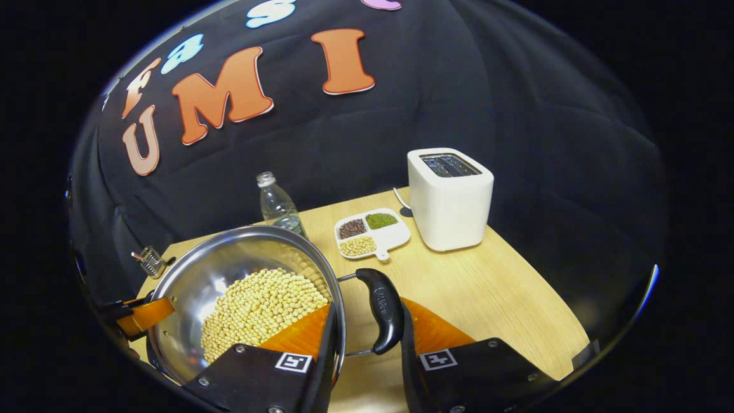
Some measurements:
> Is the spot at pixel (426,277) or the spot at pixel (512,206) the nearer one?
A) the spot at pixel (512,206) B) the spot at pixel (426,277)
B
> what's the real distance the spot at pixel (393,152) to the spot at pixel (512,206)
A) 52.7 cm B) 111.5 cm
A
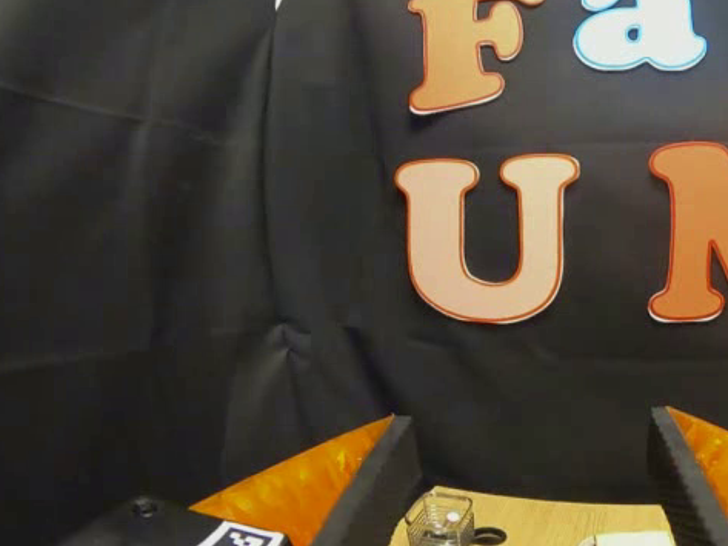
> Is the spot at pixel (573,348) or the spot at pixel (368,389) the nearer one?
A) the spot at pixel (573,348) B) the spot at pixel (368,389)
A
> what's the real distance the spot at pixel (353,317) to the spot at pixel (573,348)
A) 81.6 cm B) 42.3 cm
B
